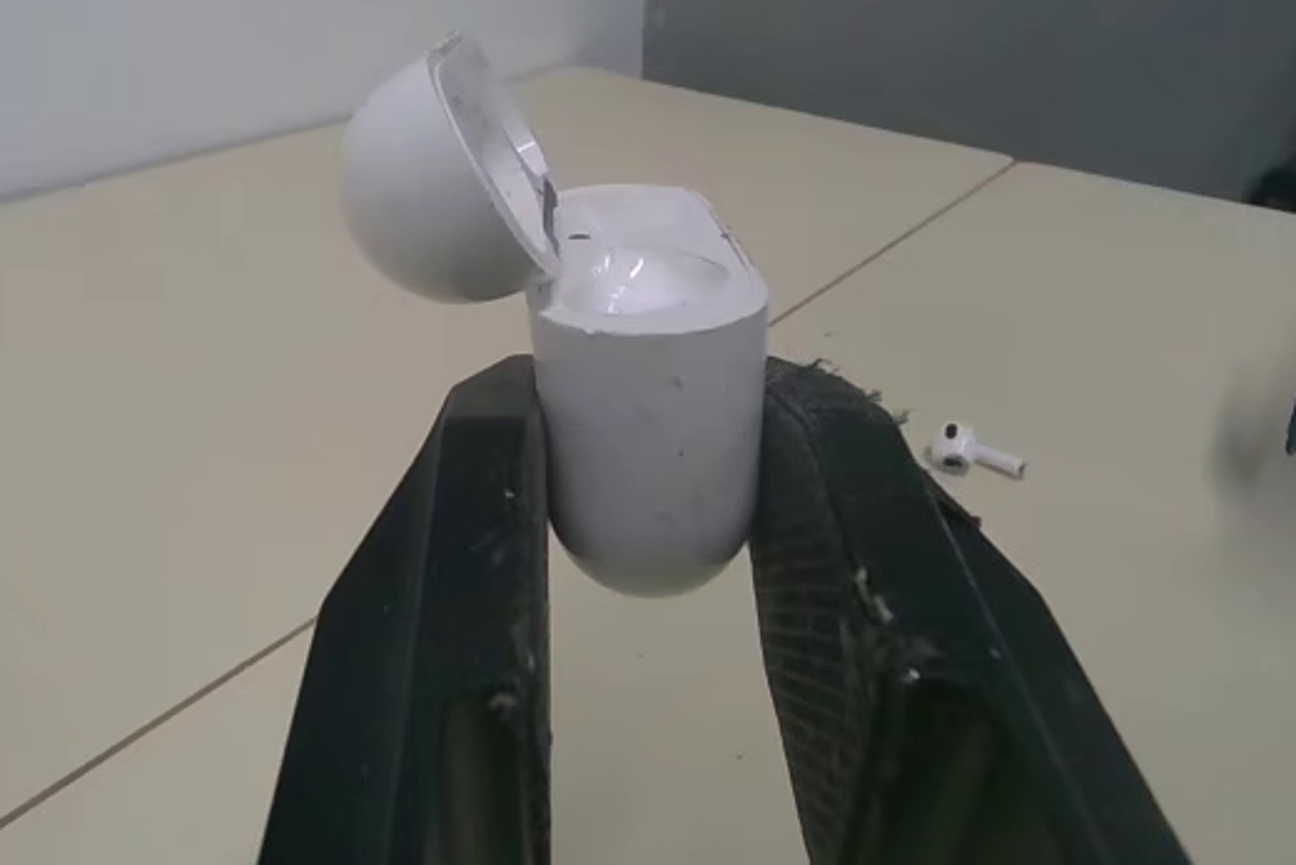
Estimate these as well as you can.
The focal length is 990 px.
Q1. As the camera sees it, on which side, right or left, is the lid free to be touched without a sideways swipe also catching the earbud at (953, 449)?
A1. left

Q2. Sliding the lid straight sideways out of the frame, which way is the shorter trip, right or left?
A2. left

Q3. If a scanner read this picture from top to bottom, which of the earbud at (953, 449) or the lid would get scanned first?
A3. the lid

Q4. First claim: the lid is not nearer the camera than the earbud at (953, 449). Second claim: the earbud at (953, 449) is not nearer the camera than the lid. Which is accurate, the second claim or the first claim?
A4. the second claim

